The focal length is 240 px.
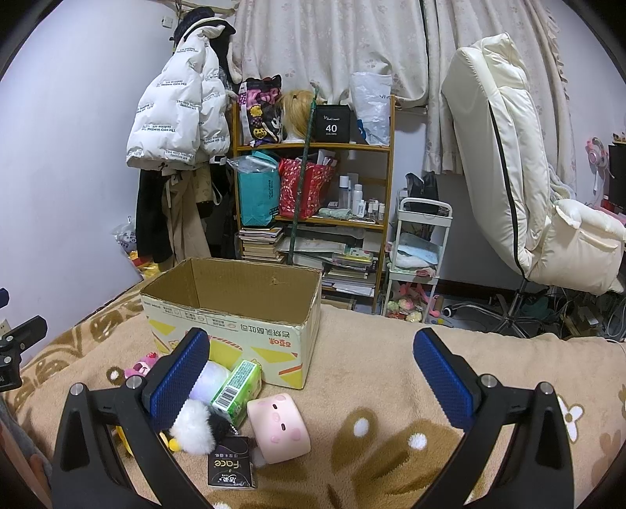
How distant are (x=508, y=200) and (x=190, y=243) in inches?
51.01

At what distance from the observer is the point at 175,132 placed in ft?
2.24

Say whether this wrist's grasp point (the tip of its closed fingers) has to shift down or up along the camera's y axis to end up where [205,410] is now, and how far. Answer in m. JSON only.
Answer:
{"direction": "down", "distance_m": 0.120}

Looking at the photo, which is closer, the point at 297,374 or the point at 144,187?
the point at 297,374

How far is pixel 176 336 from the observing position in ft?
0.95

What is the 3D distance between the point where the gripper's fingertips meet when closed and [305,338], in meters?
0.14

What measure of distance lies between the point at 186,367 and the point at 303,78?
128.4 centimetres

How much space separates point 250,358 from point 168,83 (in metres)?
1.01

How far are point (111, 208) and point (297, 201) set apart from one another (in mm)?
970

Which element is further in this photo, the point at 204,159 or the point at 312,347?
the point at 204,159

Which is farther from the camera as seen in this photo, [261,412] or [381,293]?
[381,293]

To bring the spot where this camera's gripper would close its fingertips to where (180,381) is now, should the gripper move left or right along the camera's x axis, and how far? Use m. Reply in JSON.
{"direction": "left", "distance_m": 0.051}

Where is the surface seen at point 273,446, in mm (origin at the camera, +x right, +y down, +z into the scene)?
(-37, 181, 182)

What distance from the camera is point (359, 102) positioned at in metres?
0.81

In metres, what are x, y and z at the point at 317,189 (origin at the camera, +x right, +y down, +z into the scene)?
(0.021, -0.296, 0.994)

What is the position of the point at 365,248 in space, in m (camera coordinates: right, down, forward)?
(0.246, -0.054, 1.092)

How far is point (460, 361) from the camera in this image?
0.07m

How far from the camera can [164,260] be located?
3.391ft

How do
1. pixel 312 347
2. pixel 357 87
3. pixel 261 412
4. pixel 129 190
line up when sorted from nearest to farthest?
pixel 261 412 → pixel 312 347 → pixel 357 87 → pixel 129 190

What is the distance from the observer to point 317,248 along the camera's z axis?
1097 millimetres

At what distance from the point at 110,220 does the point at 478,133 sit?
1613 mm

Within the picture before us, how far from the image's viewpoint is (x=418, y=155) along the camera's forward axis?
1.03 m

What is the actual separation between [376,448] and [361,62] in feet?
4.18

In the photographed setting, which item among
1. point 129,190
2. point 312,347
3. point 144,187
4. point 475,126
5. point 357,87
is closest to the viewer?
point 312,347

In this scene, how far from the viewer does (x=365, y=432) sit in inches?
9.03

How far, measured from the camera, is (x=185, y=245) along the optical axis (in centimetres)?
109.8

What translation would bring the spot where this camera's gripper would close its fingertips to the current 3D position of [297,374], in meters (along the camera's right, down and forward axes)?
(-0.019, 0.105, 0.145)
